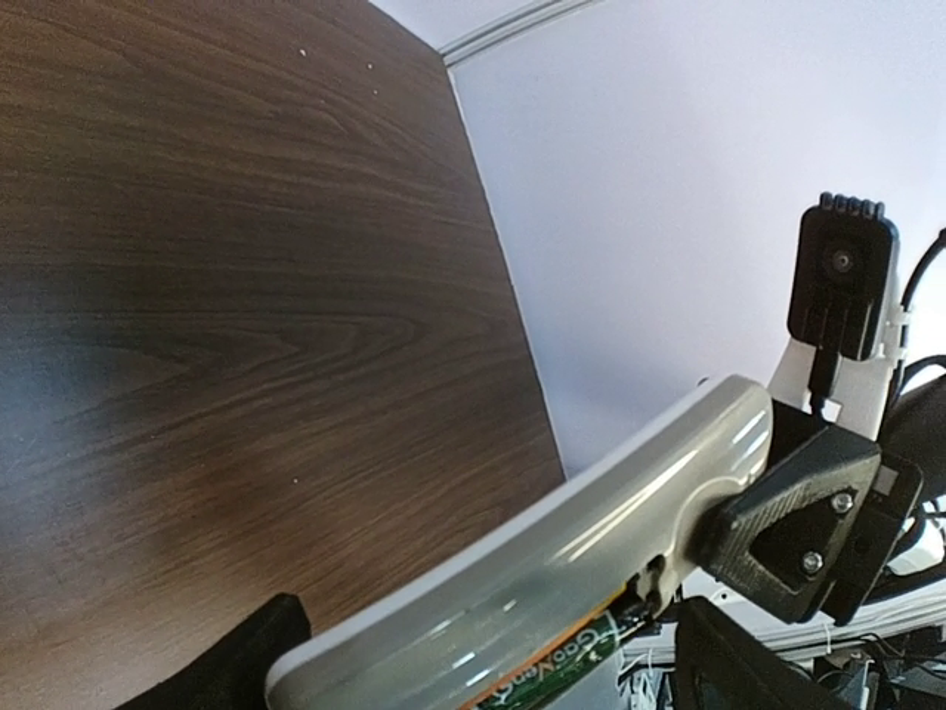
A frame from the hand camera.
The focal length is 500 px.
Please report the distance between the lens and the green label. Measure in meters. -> 0.082 meters.
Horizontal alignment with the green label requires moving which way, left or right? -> Right.
